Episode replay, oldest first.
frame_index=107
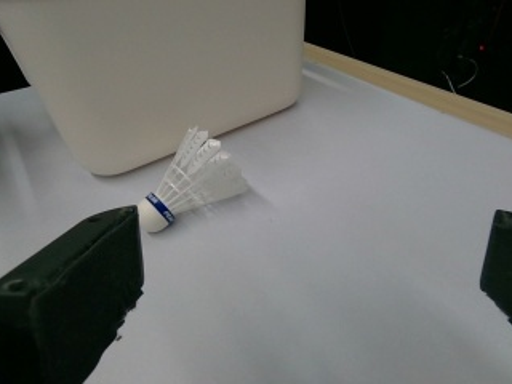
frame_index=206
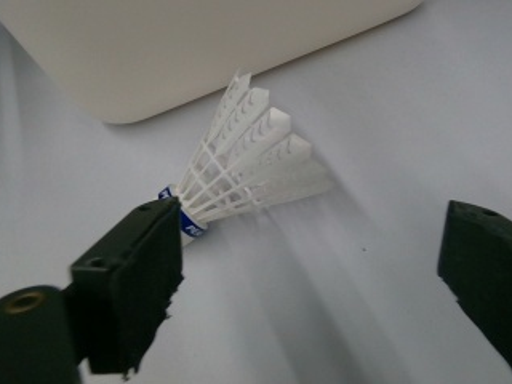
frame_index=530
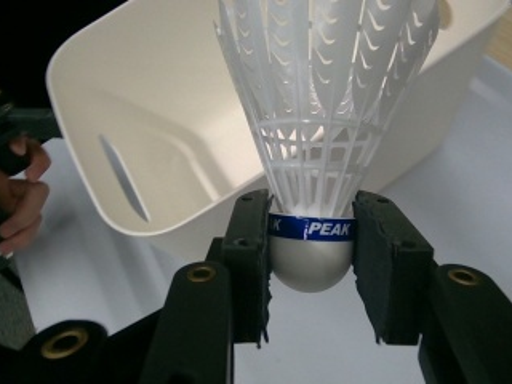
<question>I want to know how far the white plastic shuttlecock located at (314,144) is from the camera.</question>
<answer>3 in</answer>
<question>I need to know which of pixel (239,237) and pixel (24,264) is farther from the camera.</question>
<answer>Pixel (24,264)</answer>
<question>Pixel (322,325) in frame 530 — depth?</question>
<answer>10 in</answer>
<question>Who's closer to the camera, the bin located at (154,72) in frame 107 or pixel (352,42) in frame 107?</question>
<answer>The bin located at (154,72) in frame 107</answer>
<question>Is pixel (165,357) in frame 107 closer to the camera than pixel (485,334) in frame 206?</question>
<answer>No</answer>
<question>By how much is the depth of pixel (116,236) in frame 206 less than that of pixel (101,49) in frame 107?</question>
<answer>7 in</answer>
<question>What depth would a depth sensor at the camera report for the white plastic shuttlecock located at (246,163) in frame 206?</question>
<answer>5 in</answer>
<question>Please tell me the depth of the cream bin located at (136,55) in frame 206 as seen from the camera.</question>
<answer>7 in</answer>
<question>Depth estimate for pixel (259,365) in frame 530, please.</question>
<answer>10 in</answer>
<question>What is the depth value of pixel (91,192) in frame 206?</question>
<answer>8 in</answer>
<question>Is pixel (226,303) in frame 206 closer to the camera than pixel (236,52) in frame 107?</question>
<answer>Yes</answer>
